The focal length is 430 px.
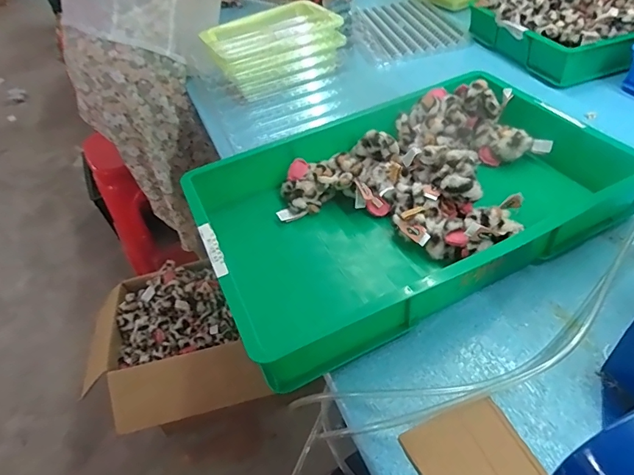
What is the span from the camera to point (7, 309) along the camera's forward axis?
1.765 meters

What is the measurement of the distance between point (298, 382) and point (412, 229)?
0.818 feet

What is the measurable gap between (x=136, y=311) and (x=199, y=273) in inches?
7.06

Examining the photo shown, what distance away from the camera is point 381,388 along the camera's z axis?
1.501 ft

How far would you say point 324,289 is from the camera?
0.544m

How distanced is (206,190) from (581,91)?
0.755m

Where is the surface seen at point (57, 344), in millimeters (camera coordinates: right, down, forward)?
(-908, 378, 1607)

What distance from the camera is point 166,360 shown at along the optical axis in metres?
1.038

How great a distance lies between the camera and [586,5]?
831 mm

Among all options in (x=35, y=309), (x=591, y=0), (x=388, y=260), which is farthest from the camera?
(x=35, y=309)

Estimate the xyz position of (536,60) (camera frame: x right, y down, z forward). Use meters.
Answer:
(0.464, -0.375, 0.883)

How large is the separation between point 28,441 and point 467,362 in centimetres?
140.9

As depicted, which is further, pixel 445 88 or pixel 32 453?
pixel 32 453

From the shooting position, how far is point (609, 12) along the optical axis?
0.799 m

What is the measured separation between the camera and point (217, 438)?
1.238 m

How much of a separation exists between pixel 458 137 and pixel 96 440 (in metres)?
1.371

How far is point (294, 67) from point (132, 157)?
567 mm

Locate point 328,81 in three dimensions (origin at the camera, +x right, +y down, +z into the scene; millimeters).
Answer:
(25, -322, 895)

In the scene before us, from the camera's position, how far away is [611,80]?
84.3cm

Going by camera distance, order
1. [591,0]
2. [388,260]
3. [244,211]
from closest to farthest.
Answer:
[388,260], [244,211], [591,0]

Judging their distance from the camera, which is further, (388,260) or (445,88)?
(445,88)

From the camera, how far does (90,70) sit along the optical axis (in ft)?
3.443

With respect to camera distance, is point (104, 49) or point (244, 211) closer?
point (244, 211)
